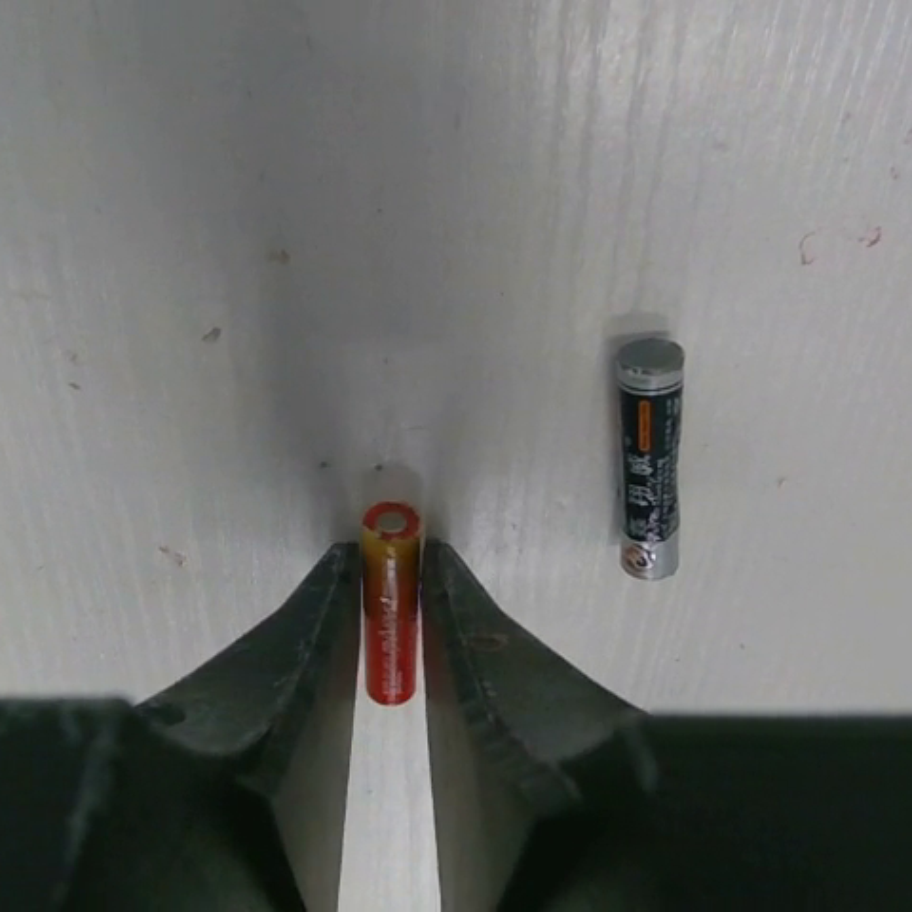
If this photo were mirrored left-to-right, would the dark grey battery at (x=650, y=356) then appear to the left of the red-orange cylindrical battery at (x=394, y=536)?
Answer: yes
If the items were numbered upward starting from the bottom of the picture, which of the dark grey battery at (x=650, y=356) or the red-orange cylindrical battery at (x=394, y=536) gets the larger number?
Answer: the dark grey battery
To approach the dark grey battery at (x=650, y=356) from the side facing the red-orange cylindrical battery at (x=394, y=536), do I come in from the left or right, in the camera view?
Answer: left
